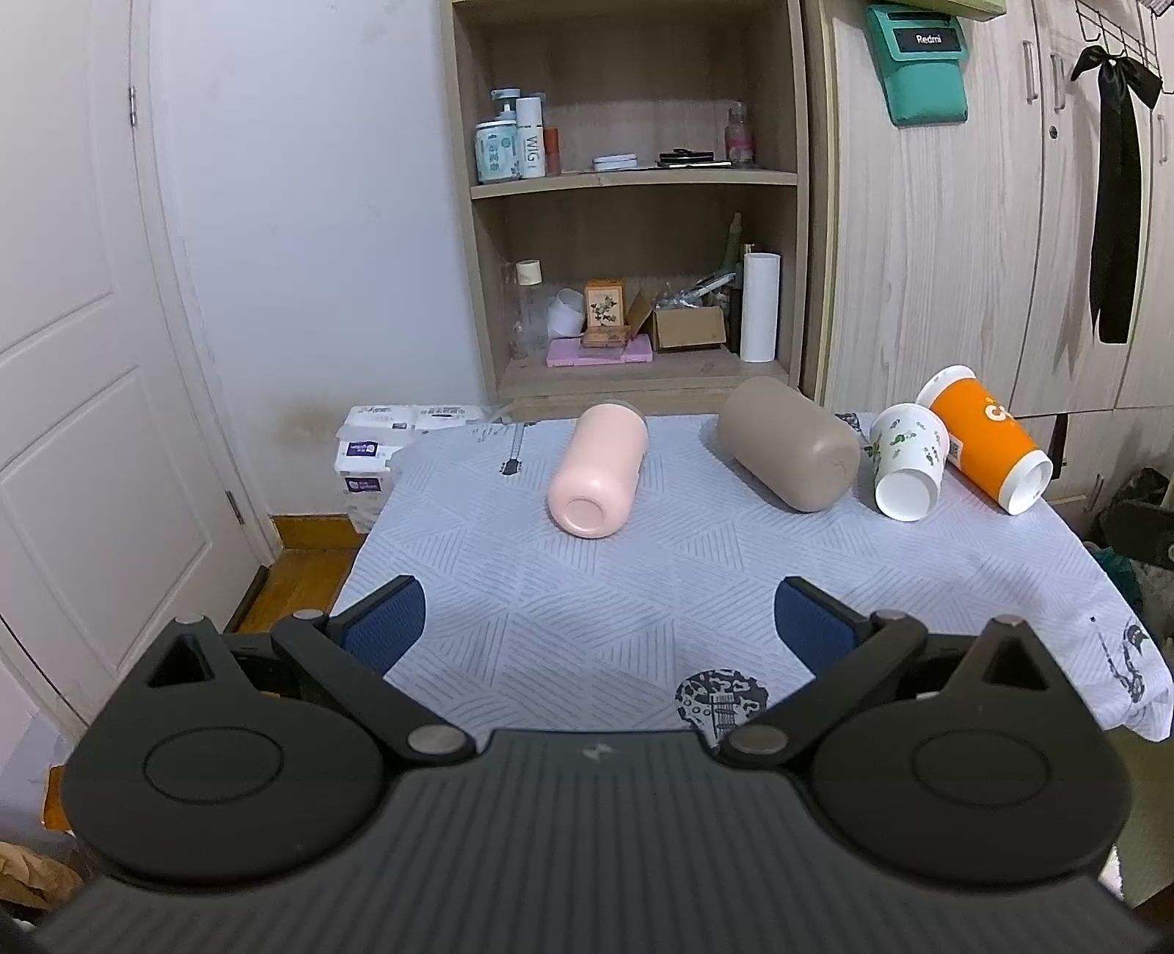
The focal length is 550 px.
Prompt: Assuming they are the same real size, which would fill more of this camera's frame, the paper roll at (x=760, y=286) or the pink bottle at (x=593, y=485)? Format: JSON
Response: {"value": "the pink bottle"}

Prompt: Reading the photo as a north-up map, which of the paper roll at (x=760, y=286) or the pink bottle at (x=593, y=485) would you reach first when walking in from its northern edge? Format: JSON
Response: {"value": "the paper roll"}

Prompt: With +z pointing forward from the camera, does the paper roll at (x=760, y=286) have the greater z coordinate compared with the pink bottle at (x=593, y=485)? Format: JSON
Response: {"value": "yes"}

